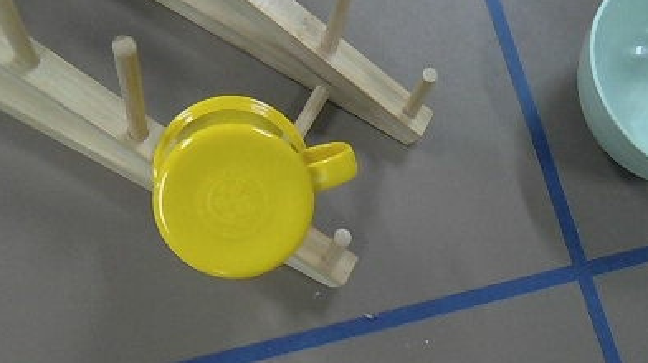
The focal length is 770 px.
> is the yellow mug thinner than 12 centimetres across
Yep
